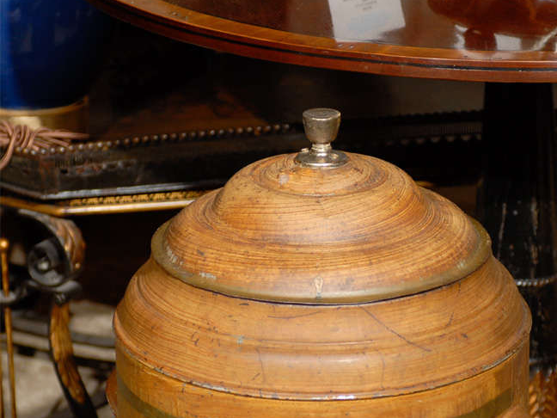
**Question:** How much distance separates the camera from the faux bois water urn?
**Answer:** 4.2 feet

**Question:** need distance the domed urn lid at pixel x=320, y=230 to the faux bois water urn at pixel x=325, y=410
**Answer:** 0.4 feet

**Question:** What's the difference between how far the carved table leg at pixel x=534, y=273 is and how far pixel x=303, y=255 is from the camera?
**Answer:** 1.7 feet

